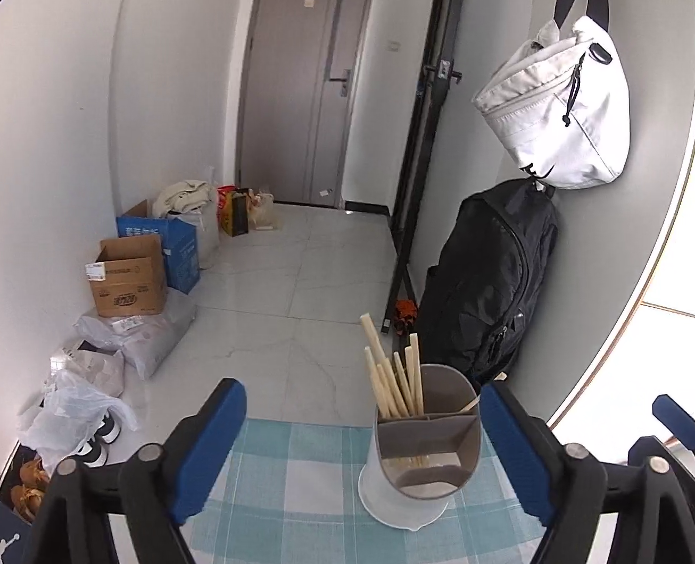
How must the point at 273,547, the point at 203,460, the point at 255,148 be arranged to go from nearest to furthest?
the point at 203,460 → the point at 273,547 → the point at 255,148

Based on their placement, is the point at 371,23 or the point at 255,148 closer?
the point at 371,23

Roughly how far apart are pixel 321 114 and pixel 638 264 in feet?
7.555

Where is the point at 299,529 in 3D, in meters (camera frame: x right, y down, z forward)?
(-0.058, 0.277, 0.290)

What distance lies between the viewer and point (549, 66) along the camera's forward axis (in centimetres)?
26.4

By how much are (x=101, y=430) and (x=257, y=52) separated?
8.008 ft

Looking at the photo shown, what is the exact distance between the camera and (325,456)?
1.258 ft

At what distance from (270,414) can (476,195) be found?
31.22 inches

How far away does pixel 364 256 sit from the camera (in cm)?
186.6

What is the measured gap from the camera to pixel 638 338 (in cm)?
35.2

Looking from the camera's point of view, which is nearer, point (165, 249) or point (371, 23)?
point (165, 249)

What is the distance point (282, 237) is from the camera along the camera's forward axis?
194.7 cm

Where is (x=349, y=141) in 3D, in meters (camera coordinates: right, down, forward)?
(0.007, -1.042, 2.281)

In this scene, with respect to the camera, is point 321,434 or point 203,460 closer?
point 203,460

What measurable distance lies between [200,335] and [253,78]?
1.932 metres

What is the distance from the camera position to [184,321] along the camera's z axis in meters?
1.109

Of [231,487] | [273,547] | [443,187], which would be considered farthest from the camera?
[443,187]

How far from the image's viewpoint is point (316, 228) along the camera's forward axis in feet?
7.005

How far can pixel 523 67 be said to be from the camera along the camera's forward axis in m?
0.288

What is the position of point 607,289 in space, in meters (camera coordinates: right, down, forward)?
(0.368, 0.005, 0.358)

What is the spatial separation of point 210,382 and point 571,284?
39.49 inches

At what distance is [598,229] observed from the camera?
38.3cm

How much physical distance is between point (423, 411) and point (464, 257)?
0.339 meters
